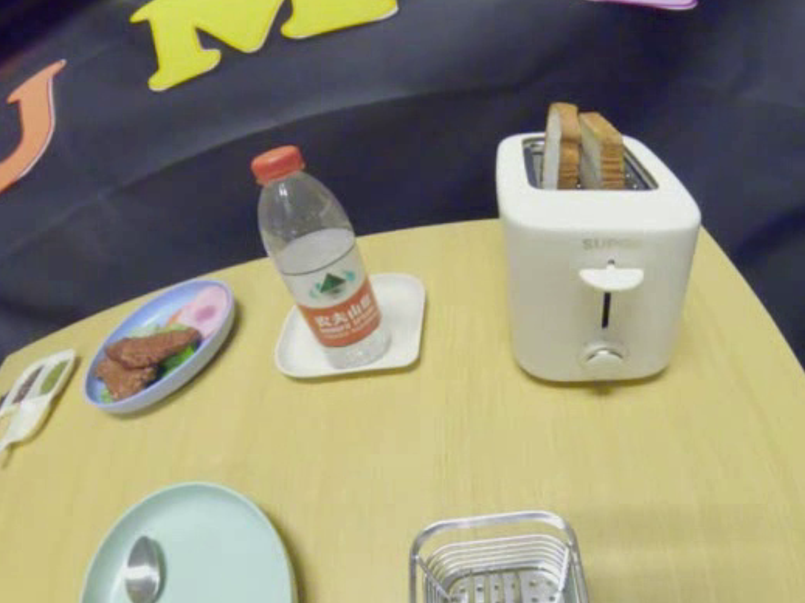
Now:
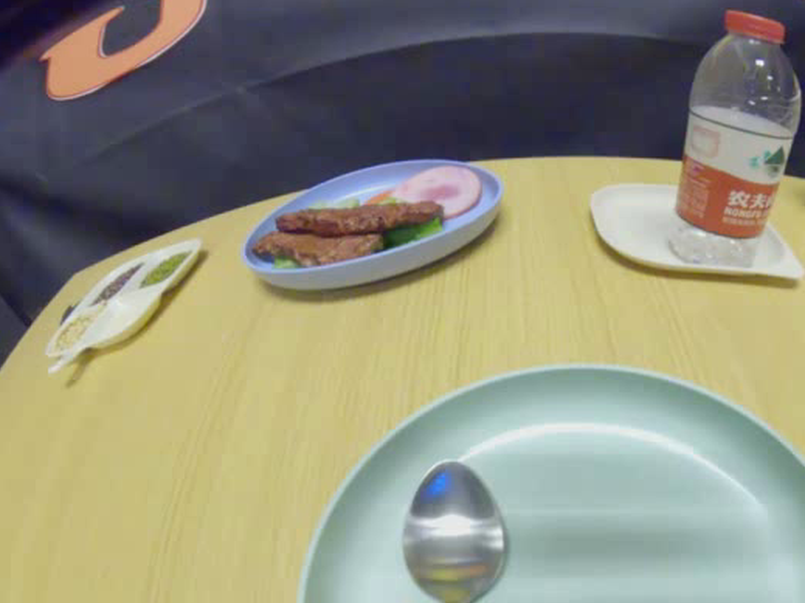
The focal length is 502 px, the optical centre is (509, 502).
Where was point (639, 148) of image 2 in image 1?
[417, 213]
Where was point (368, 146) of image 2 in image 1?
[207, 239]
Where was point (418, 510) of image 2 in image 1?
[130, 563]
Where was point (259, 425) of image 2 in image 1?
[88, 510]
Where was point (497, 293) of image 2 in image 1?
[206, 411]
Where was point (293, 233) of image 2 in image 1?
[113, 361]
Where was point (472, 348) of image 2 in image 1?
[180, 458]
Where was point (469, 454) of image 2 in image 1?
[154, 533]
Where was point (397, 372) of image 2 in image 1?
[145, 477]
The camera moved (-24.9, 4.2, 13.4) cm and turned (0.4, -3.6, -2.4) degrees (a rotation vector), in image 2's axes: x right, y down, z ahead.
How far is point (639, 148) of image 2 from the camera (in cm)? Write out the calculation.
Same point in image 1: (417, 213)
Lens distortion: too large to triangulate
Estimated depth: about 46.2 cm
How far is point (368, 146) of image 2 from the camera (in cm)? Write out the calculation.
Same point in image 1: (207, 239)
Lens distortion: too large to triangulate
Estimated depth: about 45.5 cm
